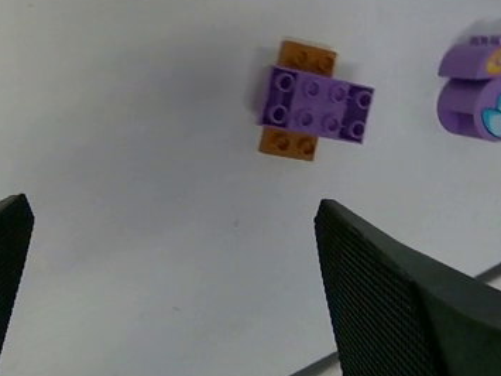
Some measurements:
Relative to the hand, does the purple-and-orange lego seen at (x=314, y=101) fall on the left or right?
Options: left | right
right
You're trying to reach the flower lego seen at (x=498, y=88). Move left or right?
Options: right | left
right
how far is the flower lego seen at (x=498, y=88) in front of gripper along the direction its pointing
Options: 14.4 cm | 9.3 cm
14.4 cm
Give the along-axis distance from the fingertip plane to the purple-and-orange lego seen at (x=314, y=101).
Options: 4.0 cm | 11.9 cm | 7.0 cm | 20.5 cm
11.9 cm
